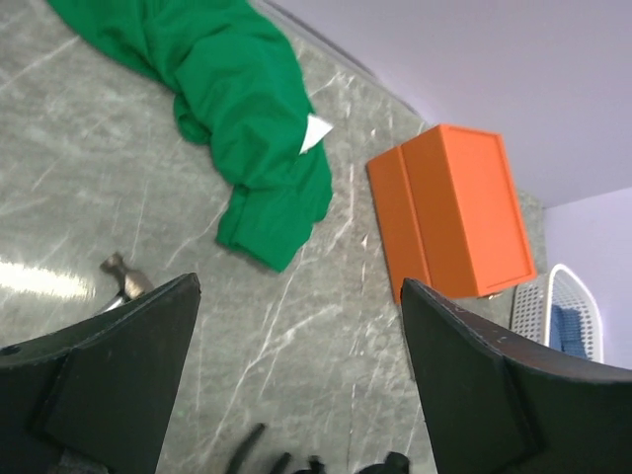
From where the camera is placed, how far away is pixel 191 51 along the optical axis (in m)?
0.420

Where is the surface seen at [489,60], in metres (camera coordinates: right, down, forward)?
(0.285, -0.291, 0.624)

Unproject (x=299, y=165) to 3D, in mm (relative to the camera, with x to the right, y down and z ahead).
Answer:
(-20, -100, 521)

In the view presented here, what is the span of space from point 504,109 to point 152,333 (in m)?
0.780

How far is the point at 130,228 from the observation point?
15.59 inches

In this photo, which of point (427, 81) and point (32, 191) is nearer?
point (32, 191)

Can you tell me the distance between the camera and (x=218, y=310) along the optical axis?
43.4 cm

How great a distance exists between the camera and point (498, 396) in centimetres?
7.1

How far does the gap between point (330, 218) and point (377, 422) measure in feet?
0.957

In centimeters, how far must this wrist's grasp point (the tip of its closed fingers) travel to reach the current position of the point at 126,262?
30.1

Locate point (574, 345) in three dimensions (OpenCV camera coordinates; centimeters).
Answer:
(56.4, 22.9, 83.0)

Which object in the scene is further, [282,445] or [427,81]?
[427,81]

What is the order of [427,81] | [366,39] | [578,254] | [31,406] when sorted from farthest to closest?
1. [578,254]
2. [427,81]
3. [366,39]
4. [31,406]

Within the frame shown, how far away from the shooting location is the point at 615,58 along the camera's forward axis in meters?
0.582

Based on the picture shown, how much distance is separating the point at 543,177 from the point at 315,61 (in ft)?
2.040

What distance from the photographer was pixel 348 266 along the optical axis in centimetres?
56.0

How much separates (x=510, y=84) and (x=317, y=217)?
1.423 ft

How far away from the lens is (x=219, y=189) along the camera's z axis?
0.464 metres

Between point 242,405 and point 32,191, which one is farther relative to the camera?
point 242,405

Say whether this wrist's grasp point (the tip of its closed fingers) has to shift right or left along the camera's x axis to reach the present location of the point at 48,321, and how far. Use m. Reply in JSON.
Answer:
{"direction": "left", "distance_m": 0.230}

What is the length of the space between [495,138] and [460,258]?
222 millimetres

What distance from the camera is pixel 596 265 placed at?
888 millimetres

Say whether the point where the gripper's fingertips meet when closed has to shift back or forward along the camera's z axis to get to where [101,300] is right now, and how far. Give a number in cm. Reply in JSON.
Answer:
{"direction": "forward", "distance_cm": 21.8}

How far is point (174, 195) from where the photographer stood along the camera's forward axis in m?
0.430

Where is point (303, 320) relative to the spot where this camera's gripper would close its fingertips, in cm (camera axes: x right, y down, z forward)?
(-0.8, 8.6, 34.7)

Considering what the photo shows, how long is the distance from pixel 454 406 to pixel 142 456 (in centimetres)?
8.2

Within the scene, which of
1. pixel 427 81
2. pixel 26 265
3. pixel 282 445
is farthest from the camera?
pixel 427 81
